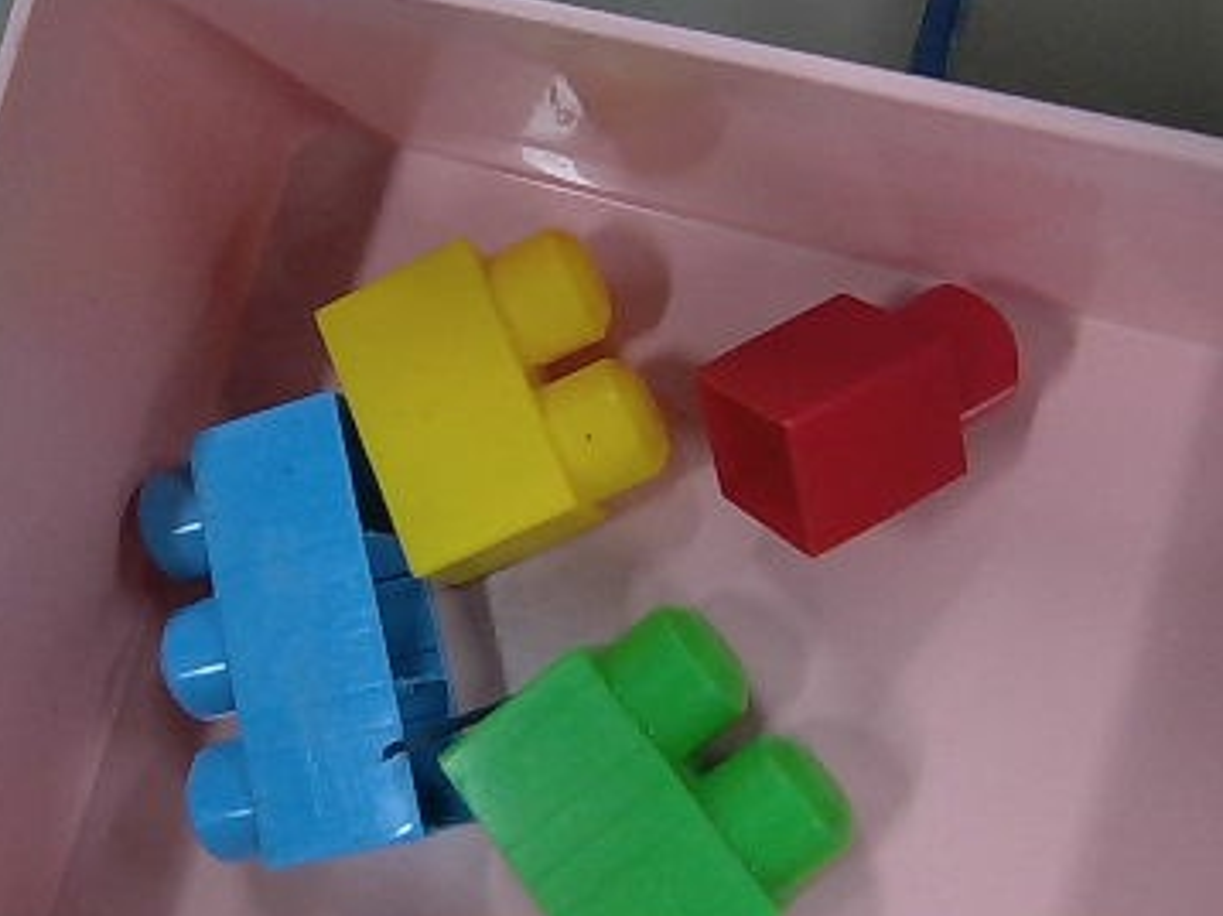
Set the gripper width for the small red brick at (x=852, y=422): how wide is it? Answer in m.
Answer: 0.044
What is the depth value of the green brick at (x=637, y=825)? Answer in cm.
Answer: 30.3
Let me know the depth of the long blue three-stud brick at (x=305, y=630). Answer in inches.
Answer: 13.1
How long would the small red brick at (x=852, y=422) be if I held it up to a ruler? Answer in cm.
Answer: 6.3
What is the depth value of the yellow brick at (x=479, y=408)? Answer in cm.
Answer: 32.7
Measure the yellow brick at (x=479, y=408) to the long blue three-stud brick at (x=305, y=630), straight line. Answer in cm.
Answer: 6.0
